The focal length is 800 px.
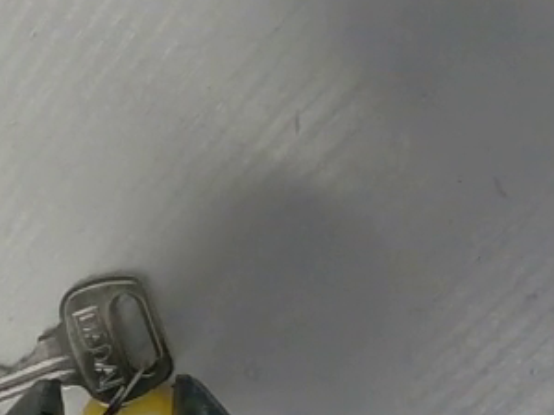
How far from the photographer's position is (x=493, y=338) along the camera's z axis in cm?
14.9

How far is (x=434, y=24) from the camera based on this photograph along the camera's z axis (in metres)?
0.14

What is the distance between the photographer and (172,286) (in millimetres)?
154

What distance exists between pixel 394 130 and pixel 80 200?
0.06 metres

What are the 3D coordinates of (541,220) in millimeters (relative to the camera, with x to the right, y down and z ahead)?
(44, 3, 146)

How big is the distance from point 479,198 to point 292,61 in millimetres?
40

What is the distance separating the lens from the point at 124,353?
0.509ft

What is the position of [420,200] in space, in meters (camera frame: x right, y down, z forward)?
(0.024, -0.001, 0.148)

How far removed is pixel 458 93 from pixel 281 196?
34 millimetres

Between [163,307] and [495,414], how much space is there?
0.06 meters

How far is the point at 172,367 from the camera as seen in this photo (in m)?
0.15

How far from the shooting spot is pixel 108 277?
0.15 m

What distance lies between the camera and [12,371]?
159mm

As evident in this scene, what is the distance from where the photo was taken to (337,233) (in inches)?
5.89
